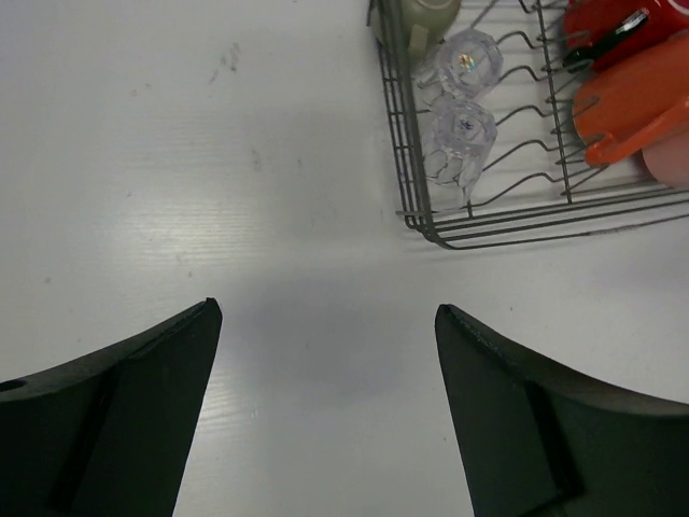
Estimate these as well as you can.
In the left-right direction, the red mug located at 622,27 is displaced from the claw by 0.233 m to the right.
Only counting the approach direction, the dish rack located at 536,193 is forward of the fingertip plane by 0.246 m.
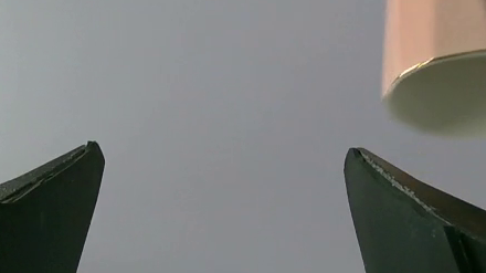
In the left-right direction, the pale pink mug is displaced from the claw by 0.114 m to the right.
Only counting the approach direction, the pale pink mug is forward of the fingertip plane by 0.064 m.
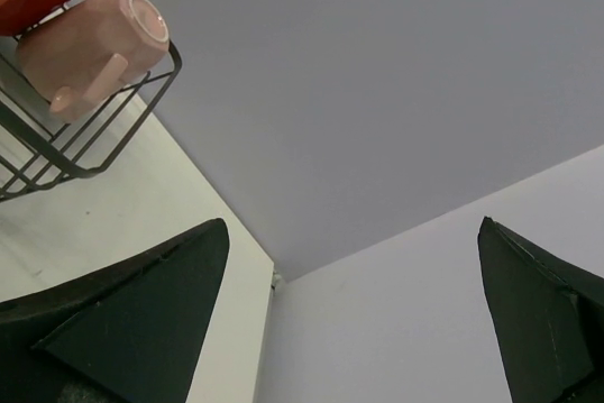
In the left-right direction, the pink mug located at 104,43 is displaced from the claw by 0.223 m to the left.
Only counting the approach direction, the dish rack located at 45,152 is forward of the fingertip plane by 0.100 m.
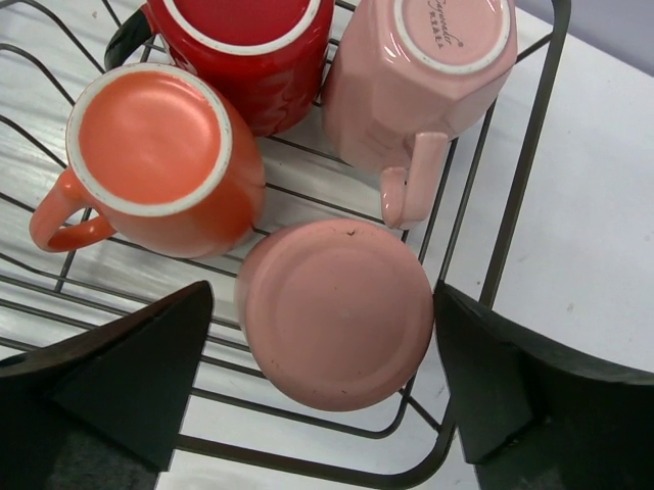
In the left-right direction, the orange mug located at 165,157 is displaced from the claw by 0.057 m to the left.
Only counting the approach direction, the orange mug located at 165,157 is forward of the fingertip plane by 0.035 m.
